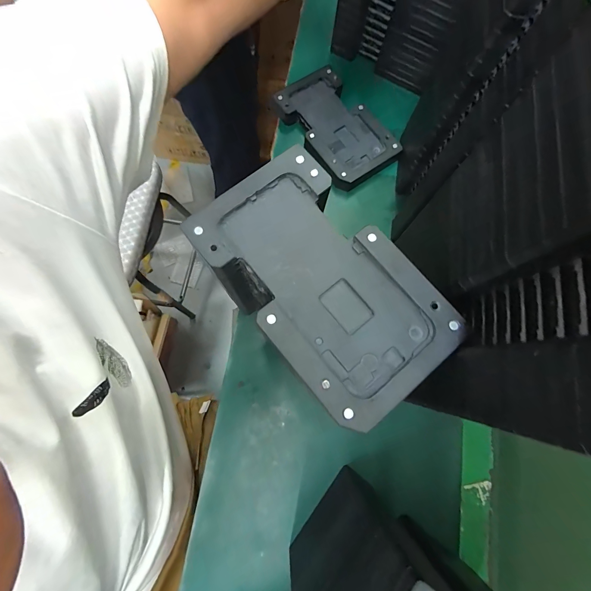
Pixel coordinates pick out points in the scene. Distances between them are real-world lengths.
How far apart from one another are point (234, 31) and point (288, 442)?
436 millimetres

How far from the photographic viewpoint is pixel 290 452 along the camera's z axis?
36.3 cm

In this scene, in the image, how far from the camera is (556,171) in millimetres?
139

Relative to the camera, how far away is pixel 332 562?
0.245 metres

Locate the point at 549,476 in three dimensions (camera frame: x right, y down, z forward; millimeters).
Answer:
(397, 283, 468)

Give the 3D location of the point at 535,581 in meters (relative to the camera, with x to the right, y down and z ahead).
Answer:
(0.317, 0.379, 0.395)

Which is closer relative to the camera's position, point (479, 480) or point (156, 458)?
point (156, 458)

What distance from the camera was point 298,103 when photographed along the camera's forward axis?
463 millimetres

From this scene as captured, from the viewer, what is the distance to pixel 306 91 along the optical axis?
18.66 inches

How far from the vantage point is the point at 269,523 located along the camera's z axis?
1.119 ft

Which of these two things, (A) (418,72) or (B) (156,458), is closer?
(B) (156,458)

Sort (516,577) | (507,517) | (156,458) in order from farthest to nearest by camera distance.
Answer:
(507,517), (516,577), (156,458)

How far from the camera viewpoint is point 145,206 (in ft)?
2.391

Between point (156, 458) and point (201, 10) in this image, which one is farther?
point (156, 458)

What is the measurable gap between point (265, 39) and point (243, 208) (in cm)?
84.4

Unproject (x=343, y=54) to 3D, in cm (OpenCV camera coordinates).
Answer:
(8.3, -41.5, 51.4)

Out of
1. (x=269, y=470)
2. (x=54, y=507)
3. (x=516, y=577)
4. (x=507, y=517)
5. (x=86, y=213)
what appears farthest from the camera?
(x=507, y=517)

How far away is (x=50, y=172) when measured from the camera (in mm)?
180

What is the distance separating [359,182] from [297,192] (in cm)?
24.8

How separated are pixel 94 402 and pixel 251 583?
0.292 metres

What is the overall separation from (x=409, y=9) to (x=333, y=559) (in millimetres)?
660

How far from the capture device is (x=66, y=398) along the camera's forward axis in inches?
7.62

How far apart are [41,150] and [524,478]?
71.4 cm
